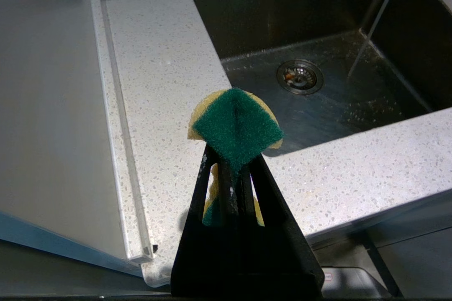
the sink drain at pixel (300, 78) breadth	11.7 centimetres
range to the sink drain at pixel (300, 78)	69.7 centimetres
